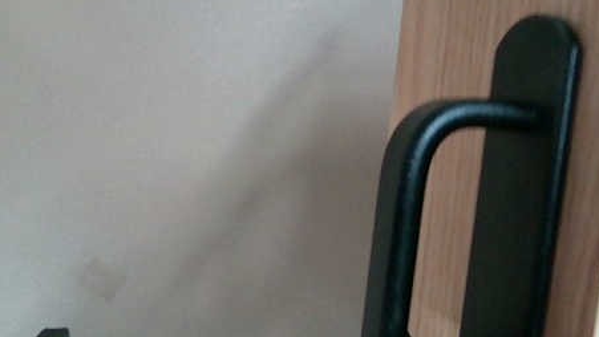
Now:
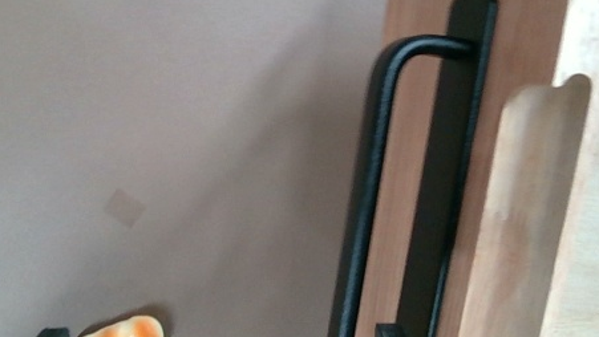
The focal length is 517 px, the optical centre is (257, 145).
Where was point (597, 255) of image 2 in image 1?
out of view
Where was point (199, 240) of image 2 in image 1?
[192, 314]
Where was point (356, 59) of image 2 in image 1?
[370, 95]
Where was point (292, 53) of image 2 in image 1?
[295, 92]
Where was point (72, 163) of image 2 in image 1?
[39, 229]
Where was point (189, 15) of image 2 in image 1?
[172, 51]
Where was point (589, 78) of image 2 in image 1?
out of view
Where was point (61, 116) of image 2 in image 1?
[26, 173]
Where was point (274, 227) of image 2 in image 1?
[279, 295]
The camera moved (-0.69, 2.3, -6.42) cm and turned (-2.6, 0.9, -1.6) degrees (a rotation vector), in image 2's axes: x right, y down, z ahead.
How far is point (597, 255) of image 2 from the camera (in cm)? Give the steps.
Same point in image 1: out of view, so can't triangulate
Estimated depth ≈ 26.0 cm
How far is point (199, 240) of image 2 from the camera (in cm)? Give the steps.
Same point in image 1: (192, 314)
Lens distortion: small
Corrected for the turn = (192, 314) rotated by (2.6, -0.9, 1.6) degrees = (180, 287)
Disparity in y = 287 - 240 = 47 px
Pixels from centre = 287 - 145 = 142 px
Depth = (focal length · move down - pixels from centre · move ahead) / disparity = (517 · 2.3 - 142 · (-6.42)) / 47 = (1189.1 - (-911.64)) / 47 = 2100.74 / 47 = 44.7 cm
